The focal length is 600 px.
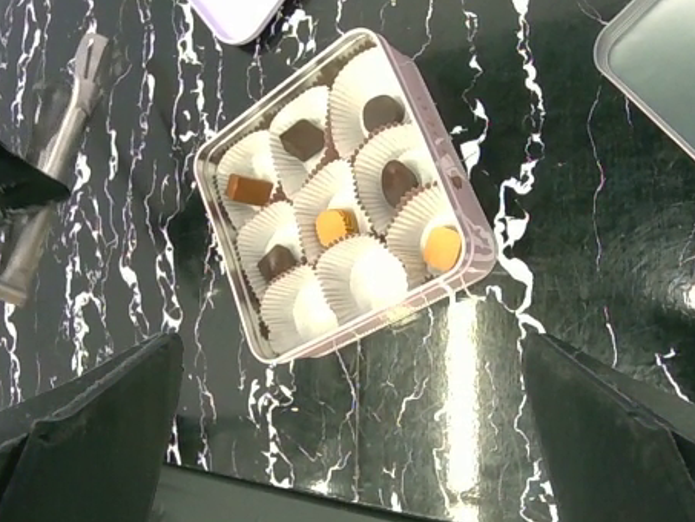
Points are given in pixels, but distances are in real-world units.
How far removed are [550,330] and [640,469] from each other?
0.998 ft

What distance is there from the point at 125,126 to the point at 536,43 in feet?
1.366

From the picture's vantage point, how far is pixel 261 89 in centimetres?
51.9

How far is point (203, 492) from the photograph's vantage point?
20.89 inches

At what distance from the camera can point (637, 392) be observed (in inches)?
3.92

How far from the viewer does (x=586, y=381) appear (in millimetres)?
108

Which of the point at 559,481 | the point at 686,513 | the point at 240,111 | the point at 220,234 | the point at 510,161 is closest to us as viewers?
the point at 686,513

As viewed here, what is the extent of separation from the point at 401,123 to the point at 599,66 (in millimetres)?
132

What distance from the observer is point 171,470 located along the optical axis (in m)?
0.554

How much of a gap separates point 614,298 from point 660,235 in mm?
45

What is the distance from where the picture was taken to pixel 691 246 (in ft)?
1.110

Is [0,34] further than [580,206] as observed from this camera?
Yes

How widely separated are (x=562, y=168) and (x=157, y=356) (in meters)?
0.316

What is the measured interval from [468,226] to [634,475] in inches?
11.16

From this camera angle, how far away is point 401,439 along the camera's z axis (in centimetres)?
43.2

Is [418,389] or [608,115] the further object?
[418,389]

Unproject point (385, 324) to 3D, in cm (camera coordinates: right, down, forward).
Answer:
(2.8, 4.6, 43.4)

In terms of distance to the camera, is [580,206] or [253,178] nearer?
[580,206]

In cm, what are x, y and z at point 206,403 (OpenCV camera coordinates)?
(-12.6, 12.7, 53.7)

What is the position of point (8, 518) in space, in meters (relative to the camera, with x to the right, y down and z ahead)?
(-0.043, 0.033, 0.076)

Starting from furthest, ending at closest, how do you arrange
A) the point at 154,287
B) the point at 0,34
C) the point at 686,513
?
the point at 0,34, the point at 154,287, the point at 686,513

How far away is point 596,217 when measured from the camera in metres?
0.367

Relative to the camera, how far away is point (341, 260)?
1.427ft
